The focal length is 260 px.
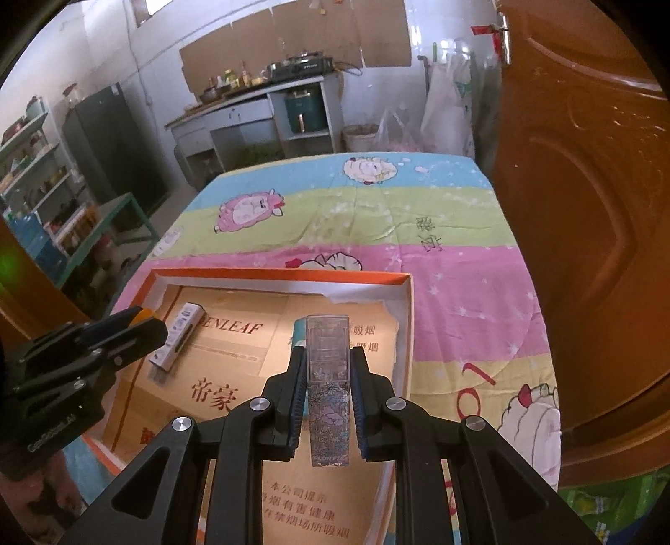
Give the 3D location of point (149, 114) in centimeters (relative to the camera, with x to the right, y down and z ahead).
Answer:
(-179.9, -171.7, 164.9)

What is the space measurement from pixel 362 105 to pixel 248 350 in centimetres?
185.1

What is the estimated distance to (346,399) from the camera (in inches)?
4.18

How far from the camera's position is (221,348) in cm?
21.5

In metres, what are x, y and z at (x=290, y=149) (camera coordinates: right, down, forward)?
(-0.261, -0.899, 1.502)

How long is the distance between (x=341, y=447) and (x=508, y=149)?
0.882 meters

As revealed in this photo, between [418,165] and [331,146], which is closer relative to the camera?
[418,165]

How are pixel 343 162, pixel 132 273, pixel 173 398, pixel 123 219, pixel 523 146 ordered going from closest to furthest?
pixel 173 398 → pixel 343 162 → pixel 523 146 → pixel 132 273 → pixel 123 219

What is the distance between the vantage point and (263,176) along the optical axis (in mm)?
442

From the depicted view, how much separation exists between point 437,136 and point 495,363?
3.982ft

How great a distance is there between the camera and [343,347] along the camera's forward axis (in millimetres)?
114

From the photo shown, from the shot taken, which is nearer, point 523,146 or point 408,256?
point 408,256

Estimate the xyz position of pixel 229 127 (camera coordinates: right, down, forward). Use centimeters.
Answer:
(-72.1, -113.9, 148.5)

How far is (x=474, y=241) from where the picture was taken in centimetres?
25.0

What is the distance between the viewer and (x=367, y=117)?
1.542 metres

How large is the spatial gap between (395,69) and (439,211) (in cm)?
169.7

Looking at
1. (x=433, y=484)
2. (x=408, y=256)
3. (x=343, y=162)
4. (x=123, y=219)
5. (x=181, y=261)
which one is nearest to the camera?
(x=433, y=484)

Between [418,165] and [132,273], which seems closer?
[418,165]

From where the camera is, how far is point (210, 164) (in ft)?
5.520

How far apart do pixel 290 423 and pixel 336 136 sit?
165.0cm

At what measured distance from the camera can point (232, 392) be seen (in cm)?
18.6

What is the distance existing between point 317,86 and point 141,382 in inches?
63.16

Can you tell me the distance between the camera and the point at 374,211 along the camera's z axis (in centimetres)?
30.8
